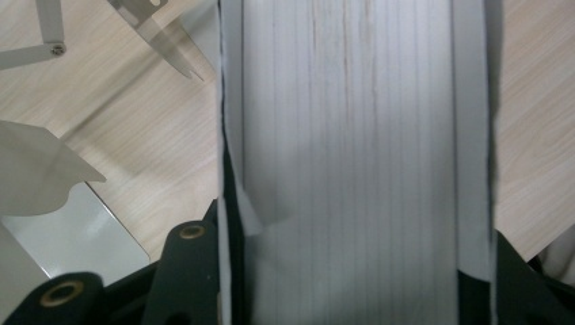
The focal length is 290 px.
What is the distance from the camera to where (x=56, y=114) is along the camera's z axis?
0.274 metres

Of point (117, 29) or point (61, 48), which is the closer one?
point (61, 48)

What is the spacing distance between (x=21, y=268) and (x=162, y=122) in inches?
7.31

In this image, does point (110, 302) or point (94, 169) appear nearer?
point (110, 302)

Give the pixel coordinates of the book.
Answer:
(353, 136)

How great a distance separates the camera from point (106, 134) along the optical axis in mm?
274

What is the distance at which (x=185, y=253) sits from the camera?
6.7cm

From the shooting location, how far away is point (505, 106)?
0.274 m

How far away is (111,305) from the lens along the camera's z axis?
63 mm

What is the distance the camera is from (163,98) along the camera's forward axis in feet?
0.900

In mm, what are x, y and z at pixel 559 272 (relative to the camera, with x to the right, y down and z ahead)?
(381, 155, 407)

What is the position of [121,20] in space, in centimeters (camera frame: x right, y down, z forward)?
(-15.6, -13.3, 27.5)

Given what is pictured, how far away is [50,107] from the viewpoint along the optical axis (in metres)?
0.274

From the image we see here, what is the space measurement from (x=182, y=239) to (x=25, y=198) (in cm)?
15.2

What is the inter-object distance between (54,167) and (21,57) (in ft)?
0.254

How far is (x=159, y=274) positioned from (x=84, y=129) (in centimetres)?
27.4

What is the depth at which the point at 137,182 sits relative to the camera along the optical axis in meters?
0.274

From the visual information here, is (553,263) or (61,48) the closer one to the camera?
(61,48)
